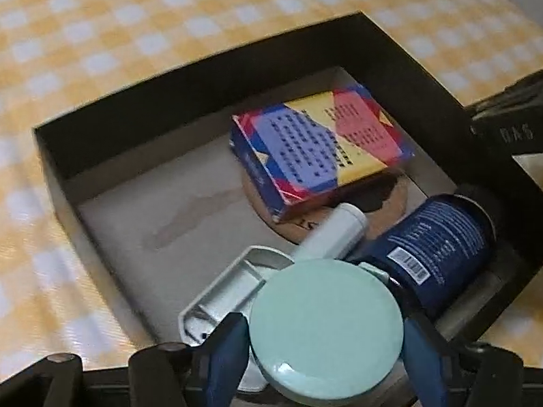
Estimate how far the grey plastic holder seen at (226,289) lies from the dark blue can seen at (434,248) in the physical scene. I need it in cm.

Roughly 9.7 centimeters in a straight line.

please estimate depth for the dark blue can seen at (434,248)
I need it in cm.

It's about 23.1 centimeters away.

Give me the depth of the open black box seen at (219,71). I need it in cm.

Depth: 24.9 centimeters.

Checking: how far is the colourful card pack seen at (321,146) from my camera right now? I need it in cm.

I'd say 27.6 centimeters.

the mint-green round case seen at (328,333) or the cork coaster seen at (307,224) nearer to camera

The mint-green round case, I think.

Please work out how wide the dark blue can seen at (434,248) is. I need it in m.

Maybe 0.046 meters.

